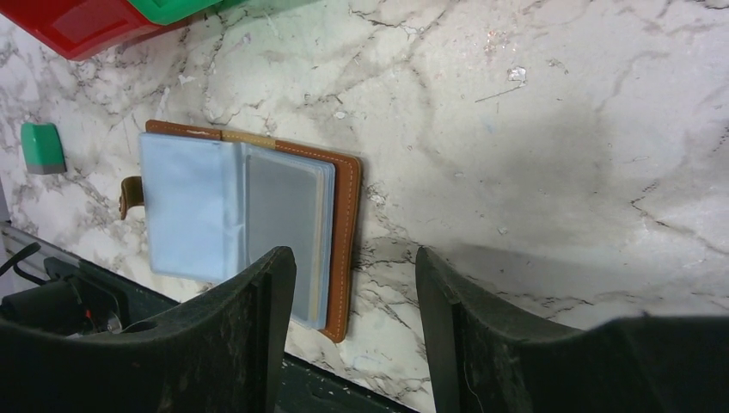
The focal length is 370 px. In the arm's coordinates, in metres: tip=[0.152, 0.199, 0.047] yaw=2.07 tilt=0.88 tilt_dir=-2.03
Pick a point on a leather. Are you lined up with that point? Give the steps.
Leather: pixel (347, 165)
Where the gripper would land, going straight down: (398, 236)
Offset right in the image ≈ -0.023 m
Offset up in the image ≈ 0.034 m
Image right, in the arm's axes = (cos(yaw), sin(yaw)) = (cos(2.07), sin(2.07)) = (-0.479, 0.878)
Image up, in the arm's axes = (-sin(yaw), cos(yaw)) = (-0.878, -0.479)
Move = offset right × image right + offset up × image up = -0.023 × (-0.479, 0.878) + 0.034 × (-0.878, -0.479) = (-0.019, -0.036) m
Goal = tip + move = (0.152, 0.199) + (-0.019, -0.036) = (0.133, 0.163) m
Distance to move = √((-0.019)² + (-0.036)²) = 0.041 m
Lined up (within 0.02 m)? 0.041 ≥ 0.02, so no
